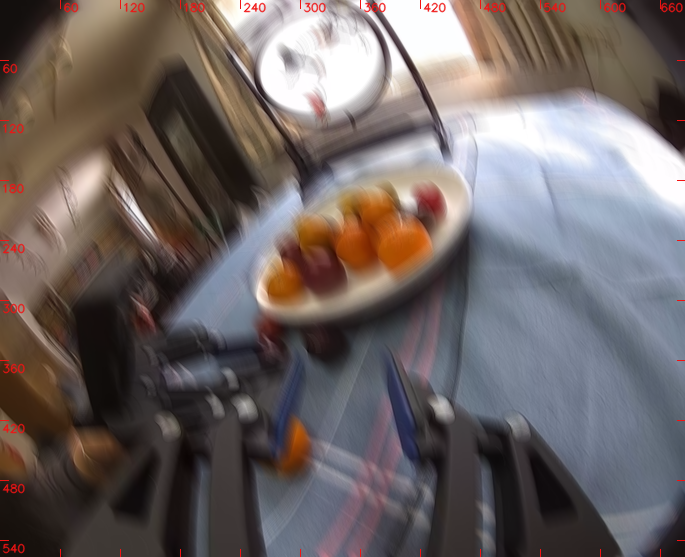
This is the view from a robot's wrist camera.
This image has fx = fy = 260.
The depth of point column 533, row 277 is 15.2 cm.
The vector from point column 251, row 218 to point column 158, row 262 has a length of 313.0 cm.
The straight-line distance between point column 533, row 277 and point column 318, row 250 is 20.5 cm.
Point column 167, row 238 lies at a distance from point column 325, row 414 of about 328.8 cm.
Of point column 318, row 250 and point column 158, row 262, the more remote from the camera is point column 158, row 262.
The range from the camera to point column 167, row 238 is 259.0 cm.
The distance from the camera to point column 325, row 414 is 16.6 cm.
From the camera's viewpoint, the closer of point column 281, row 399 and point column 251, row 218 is point column 281, row 399.
